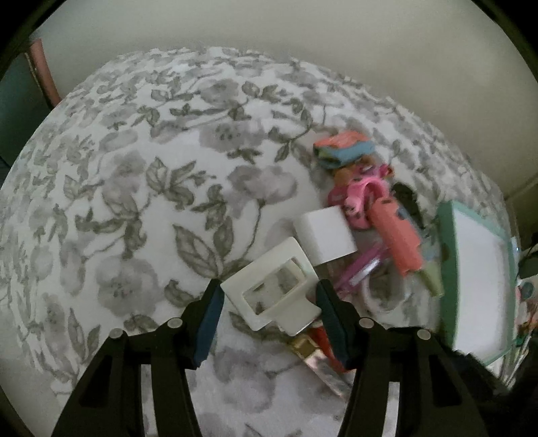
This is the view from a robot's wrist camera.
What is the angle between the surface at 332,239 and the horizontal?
2°
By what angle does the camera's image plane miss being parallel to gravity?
66°
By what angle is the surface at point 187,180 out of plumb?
90°
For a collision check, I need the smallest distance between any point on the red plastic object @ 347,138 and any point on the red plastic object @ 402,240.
8 cm
